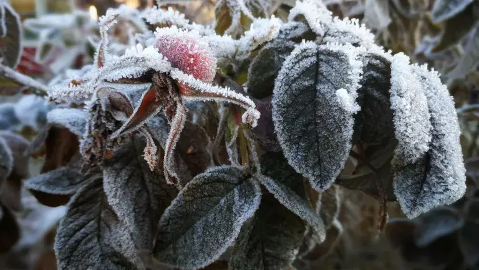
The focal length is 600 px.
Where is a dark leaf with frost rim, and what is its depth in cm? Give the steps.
Pixel: (437, 157)
Opposite edges: (427, 210), (437, 74)
Apparent span = √((437 − 427)² + (210 − 74)²) = 136 px
Actual span ≈ 3.6 cm
Depth = focal length × actual span / apparent span = 600 × 3.6 / 136 = 15.9 cm
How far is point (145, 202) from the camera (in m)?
0.185
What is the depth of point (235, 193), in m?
0.174
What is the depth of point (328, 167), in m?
0.161
